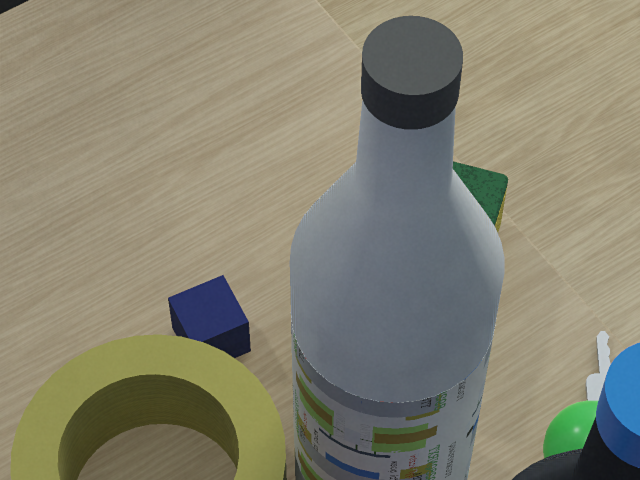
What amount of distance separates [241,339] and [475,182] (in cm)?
13.2

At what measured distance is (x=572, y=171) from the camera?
1.808 metres

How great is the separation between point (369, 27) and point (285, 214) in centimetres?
111.2

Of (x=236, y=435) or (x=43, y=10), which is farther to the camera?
(x=43, y=10)

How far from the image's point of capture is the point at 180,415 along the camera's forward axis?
758 millimetres

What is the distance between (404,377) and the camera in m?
0.590

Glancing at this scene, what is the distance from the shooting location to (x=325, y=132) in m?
0.856

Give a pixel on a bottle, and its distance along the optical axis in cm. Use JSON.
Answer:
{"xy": [395, 281], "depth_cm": 55.9}

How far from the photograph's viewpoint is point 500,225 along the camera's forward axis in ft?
2.710

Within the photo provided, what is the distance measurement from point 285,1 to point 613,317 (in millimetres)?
892

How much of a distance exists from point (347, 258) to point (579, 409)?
0.207m

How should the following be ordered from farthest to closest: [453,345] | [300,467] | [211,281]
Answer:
[211,281]
[300,467]
[453,345]

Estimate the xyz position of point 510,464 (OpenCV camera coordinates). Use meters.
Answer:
(0.085, 0.101, 0.757)

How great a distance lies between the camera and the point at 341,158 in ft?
2.781

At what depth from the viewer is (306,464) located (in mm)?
694

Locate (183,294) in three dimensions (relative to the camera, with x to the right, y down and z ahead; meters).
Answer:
(-0.062, 0.025, 0.772)

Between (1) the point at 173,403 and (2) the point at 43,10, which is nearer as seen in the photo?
(1) the point at 173,403

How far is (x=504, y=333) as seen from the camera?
31.24 inches
